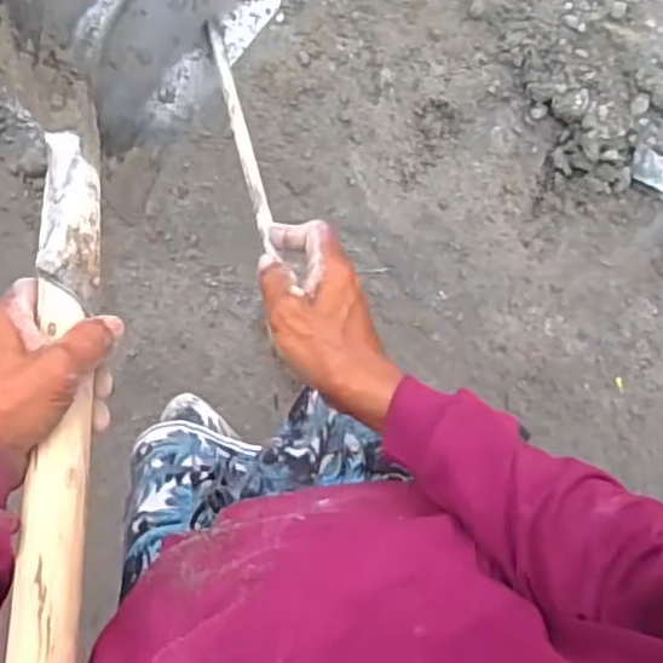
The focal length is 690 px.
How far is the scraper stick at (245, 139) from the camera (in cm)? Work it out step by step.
Edge pixels: (211, 22), (274, 256)
Real size ≈ 19.8 cm
Size in pixels = √((274 − 211)² + (256 − 22)²) = 242 px
Depth = focal length × real size ÷ size in pixels = 690 × 19.8 ÷ 242 = 56.5 cm
